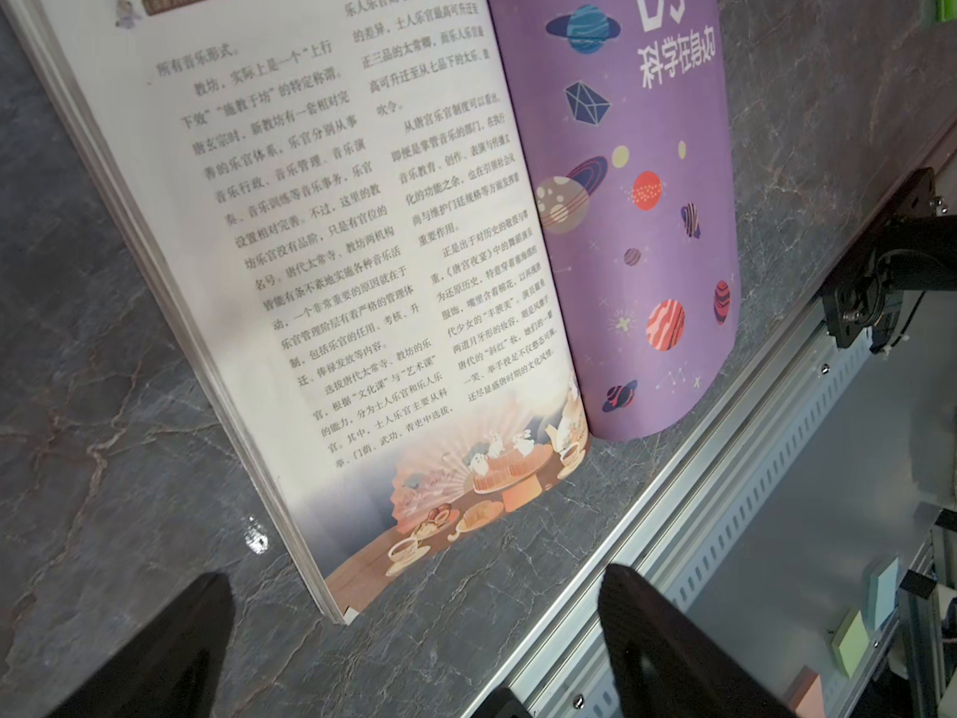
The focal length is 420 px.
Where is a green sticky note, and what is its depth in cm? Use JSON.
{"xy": [850, 644], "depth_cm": 50.0}
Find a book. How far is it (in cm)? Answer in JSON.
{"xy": [415, 184], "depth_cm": 19.2}
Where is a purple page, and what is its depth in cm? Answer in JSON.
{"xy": [611, 45], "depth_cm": 18.5}
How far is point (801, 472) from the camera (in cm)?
40.4
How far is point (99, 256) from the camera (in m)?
0.151
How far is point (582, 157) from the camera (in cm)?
19.9
